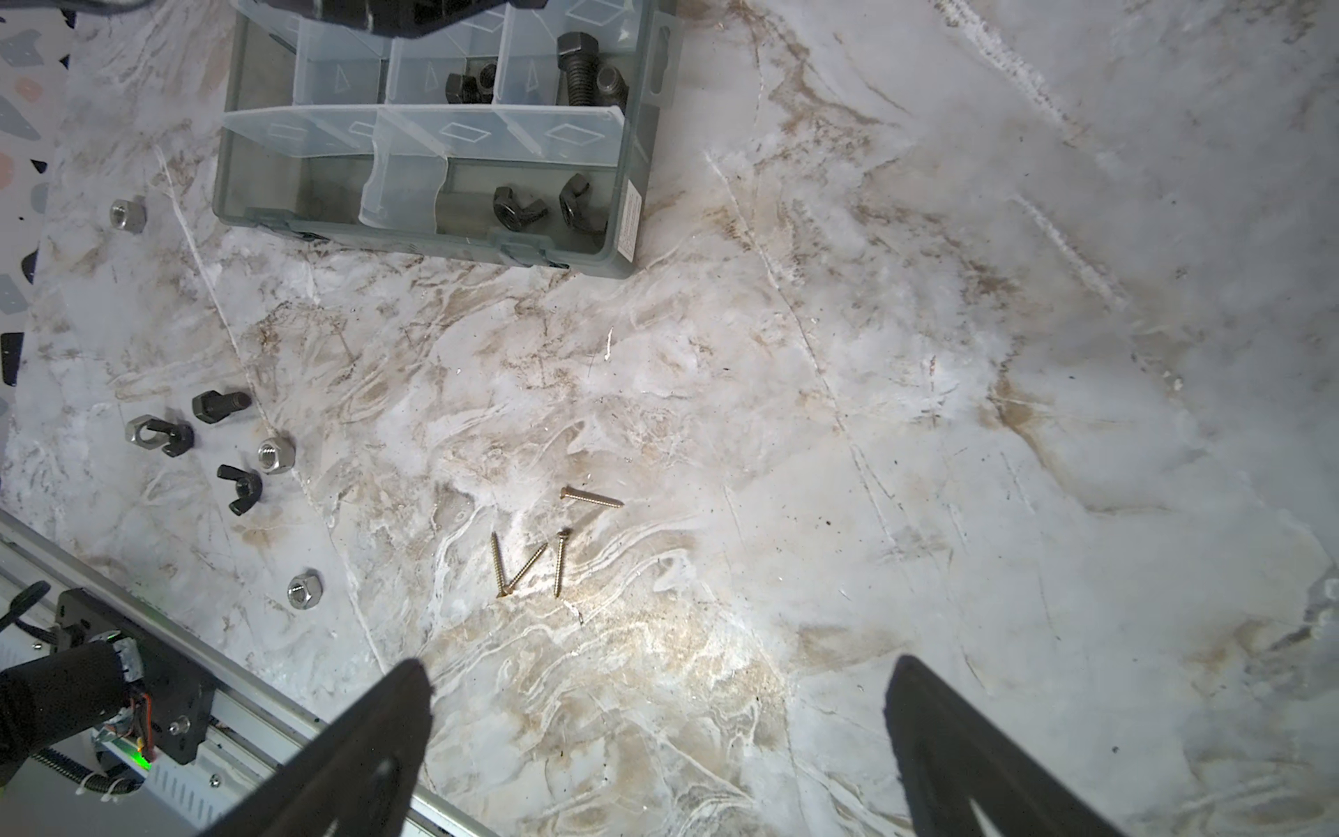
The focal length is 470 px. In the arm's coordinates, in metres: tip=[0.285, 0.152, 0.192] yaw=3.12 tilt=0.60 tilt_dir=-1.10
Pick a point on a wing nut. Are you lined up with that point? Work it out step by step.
Wing nut: pixel (244, 487)
Going straight down, the gripper lands at: (753, 528)
Gap right in the image ≈ -0.394 m
Gap up in the image ≈ 0.011 m
Image right, in the arm's axes = (cos(yaw), sin(yaw)) = (cos(3.12), sin(3.12)) = (-1.000, 0.022)
Image up, in the arm's axes = (-sin(yaw), cos(yaw)) = (-0.022, -1.000)
Move = gap right * image right + gap up * image up = -0.394 * (-1.000, 0.022) + 0.011 * (-0.022, -1.000) = (0.394, -0.020) m
New position = tip + move = (0.285, 0.152) + (0.394, -0.020) = (0.679, 0.132) m
Distance to move = sqrt(0.394^2 + (-0.020)^2) = 0.395 m
Lined up (within 0.02 m)? 0.395 >= 0.02, so no
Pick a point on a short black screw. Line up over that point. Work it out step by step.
Short black screw: pixel (218, 403)
Going straight down, the gripper lands at: (753, 528)
Gap right in the image ≈ -0.410 m
Gap up in the image ≈ 0.073 m
Image right, in the arm's axes = (cos(yaw), sin(yaw)) = (cos(3.12), sin(3.12)) = (-1.000, 0.022)
Image up, in the arm's axes = (-sin(yaw), cos(yaw)) = (-0.022, -1.000)
Move = gap right * image right + gap up * image up = -0.410 * (-1.000, 0.022) + 0.073 * (-0.022, -1.000) = (0.408, -0.082) m
New position = tip + move = (0.285, 0.152) + (0.408, -0.082) = (0.693, 0.070) m
Distance to move = sqrt(0.408^2 + (-0.082)^2) = 0.416 m
Lined up already (within 0.02 m)? 0.416 >= 0.02, so no
